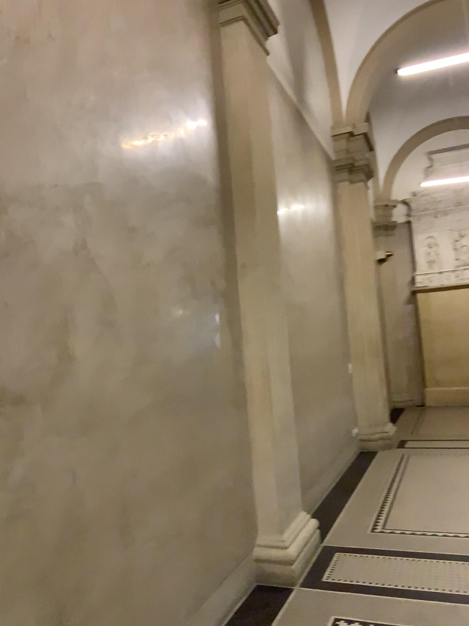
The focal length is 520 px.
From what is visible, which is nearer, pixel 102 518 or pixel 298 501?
pixel 102 518

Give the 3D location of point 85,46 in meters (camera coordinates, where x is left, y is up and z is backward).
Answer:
(0.66, 1.16, -2.29)

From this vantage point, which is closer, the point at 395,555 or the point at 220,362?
the point at 220,362

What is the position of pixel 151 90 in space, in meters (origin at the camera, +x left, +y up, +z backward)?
(0.45, 1.18, -2.80)

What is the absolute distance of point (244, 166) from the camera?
3.75 metres

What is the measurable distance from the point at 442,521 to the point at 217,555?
2171 mm

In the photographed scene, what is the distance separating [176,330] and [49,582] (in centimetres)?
135

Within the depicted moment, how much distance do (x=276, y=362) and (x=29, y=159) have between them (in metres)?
2.33

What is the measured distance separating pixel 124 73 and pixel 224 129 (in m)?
1.23

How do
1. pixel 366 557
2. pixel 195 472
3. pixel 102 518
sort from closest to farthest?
pixel 102 518
pixel 195 472
pixel 366 557

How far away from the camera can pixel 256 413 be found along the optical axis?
3650mm

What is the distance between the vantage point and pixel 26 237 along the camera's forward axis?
1.86 m

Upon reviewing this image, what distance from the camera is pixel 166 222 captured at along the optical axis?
2.82 metres

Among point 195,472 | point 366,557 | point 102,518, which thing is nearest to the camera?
point 102,518

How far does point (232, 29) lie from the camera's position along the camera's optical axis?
380cm

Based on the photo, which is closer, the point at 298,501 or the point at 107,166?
the point at 107,166

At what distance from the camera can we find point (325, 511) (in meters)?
4.64

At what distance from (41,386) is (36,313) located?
261 mm

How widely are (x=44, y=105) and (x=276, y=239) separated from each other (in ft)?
7.50

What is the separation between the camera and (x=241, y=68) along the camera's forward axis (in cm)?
380

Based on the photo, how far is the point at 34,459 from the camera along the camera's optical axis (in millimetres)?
1783

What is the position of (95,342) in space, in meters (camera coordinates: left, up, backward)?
(0.58, -0.13, -2.16)

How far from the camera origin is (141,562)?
2.32m
